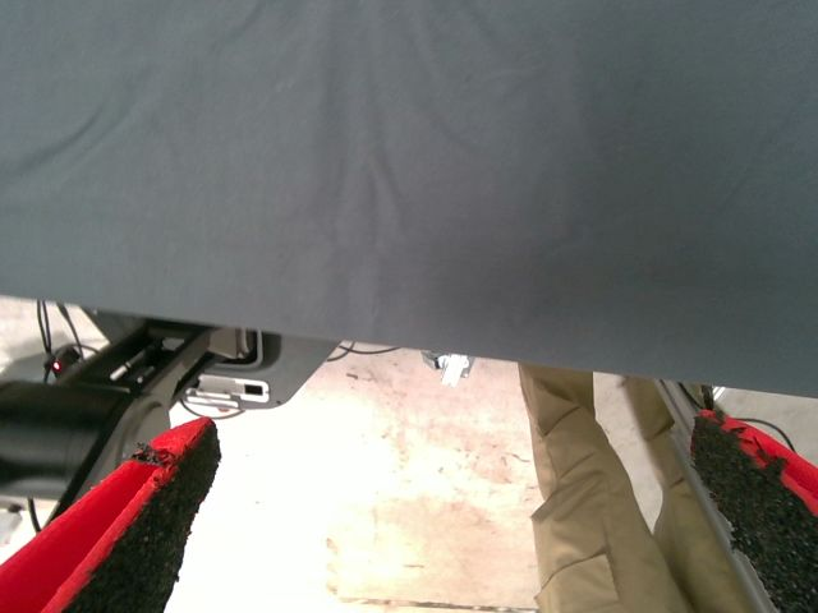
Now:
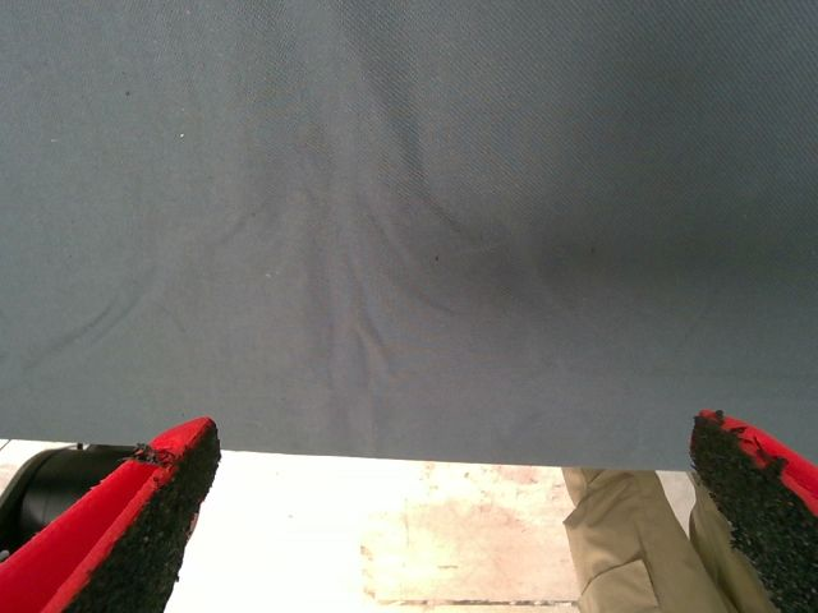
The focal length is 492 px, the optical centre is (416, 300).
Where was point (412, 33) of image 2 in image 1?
out of view
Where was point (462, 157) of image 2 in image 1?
out of view
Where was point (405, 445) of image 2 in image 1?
[408, 327]
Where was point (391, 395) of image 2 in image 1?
[399, 259]
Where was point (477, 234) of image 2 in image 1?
[515, 52]
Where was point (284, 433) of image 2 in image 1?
[276, 302]
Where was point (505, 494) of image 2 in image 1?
[478, 493]
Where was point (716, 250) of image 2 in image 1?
[768, 96]
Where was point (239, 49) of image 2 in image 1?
out of view
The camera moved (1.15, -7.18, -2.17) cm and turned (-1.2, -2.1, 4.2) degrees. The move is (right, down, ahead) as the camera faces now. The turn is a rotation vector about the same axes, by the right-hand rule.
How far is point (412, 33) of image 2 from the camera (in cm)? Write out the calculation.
Match in image 1: out of view, so can't triangulate
Depth ≈ 16.1 cm
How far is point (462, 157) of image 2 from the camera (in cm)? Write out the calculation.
Match in image 1: out of view, so can't triangulate
Depth ≈ 18.2 cm
